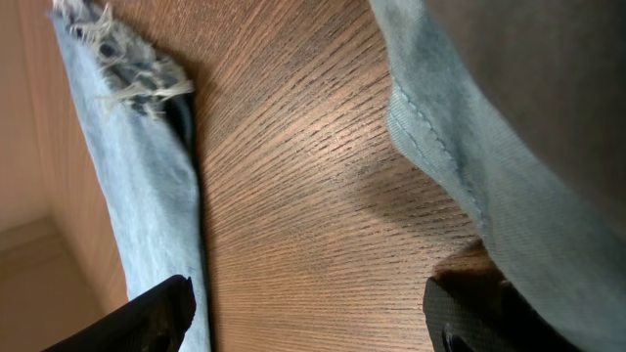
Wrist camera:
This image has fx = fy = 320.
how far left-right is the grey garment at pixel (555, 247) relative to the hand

5 centimetres right.

